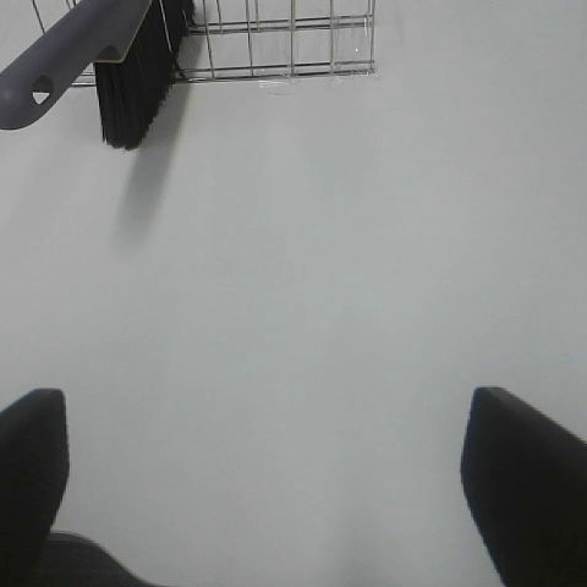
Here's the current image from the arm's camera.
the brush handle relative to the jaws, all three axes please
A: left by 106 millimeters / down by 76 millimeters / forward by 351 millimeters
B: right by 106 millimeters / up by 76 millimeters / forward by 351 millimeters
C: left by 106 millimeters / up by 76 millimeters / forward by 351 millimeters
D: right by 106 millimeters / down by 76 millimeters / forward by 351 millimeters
C
